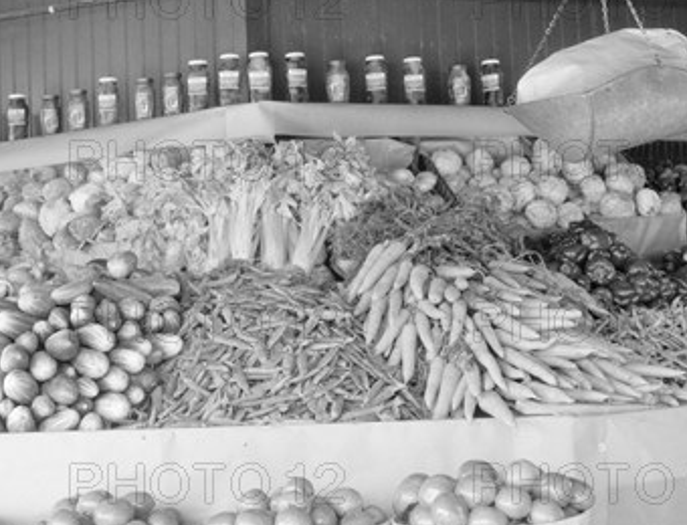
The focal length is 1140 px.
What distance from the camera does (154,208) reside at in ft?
16.8

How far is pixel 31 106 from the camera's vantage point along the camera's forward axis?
6791 mm

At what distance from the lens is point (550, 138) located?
4424 millimetres

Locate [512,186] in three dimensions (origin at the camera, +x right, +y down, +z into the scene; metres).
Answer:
(0.86, -0.39, 5.92)

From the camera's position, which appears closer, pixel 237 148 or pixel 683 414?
pixel 683 414

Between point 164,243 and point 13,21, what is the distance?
8.28 feet

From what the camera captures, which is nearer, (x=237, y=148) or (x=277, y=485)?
(x=277, y=485)

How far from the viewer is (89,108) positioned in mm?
6614

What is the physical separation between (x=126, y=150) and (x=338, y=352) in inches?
89.2

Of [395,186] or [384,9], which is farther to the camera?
[384,9]

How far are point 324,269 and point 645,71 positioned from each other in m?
1.42

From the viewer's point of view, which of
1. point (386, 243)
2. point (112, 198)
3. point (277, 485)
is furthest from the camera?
point (112, 198)

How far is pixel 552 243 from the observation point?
209 inches

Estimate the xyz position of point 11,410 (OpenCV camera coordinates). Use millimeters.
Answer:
(-1114, 498, 3772)

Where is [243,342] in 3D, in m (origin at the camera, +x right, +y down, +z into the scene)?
(-0.35, 0.28, 4.02)

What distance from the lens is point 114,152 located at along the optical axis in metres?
5.83

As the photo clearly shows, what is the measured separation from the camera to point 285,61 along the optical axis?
606 centimetres

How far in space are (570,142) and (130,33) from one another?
3052mm

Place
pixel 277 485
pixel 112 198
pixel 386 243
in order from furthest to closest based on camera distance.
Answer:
pixel 112 198
pixel 386 243
pixel 277 485

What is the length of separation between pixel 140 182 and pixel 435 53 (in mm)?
2019

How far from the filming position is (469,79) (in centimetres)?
653

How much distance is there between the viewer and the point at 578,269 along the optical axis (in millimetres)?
5056

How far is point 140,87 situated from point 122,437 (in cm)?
294
